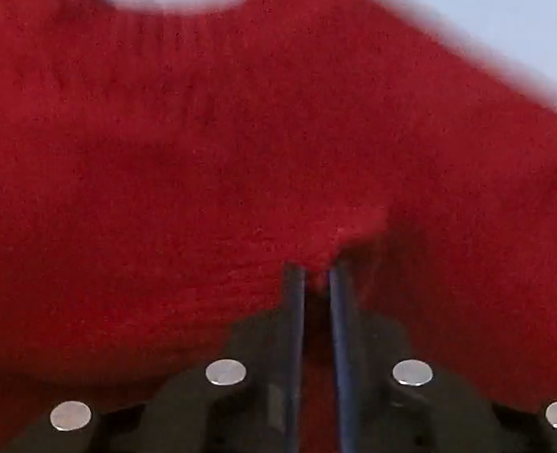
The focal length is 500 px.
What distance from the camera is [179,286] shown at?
140mm

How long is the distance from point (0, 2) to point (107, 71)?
76 millimetres

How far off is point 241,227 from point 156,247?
0.026 metres

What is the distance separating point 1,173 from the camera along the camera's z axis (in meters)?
0.150

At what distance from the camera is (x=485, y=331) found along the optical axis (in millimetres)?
142

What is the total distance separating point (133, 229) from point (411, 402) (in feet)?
0.329

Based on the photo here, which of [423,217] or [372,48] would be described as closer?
[423,217]

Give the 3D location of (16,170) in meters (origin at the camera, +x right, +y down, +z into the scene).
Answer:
(-0.089, -0.016, 0.150)

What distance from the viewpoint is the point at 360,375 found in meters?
0.082

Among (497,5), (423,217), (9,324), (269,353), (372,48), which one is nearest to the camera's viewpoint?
(269,353)

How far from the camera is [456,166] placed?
0.163m

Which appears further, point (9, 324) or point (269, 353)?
point (9, 324)

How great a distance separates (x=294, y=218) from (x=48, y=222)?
0.077 metres

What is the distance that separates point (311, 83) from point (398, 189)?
0.164 feet

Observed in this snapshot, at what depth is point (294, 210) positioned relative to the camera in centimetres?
15.1

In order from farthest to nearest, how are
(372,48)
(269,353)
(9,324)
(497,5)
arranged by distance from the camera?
1. (497,5)
2. (372,48)
3. (9,324)
4. (269,353)

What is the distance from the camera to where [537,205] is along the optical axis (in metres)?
0.160

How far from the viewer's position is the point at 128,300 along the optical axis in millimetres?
138

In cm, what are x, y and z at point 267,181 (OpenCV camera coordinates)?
(-0.3, -1.4, 15.5)

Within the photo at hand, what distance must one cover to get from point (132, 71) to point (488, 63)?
0.143 meters

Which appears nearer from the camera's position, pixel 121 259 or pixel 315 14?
pixel 121 259

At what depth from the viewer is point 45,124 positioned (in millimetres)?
158

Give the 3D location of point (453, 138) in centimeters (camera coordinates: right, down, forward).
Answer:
(6.2, -3.0, 16.7)
